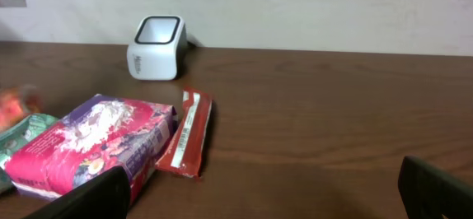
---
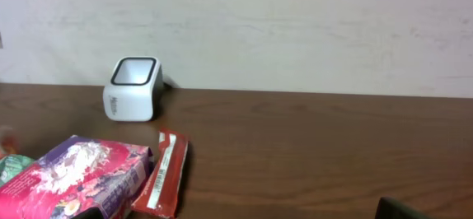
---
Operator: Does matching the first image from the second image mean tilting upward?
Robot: no
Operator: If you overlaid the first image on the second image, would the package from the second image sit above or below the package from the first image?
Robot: below
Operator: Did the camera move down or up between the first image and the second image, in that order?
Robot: up
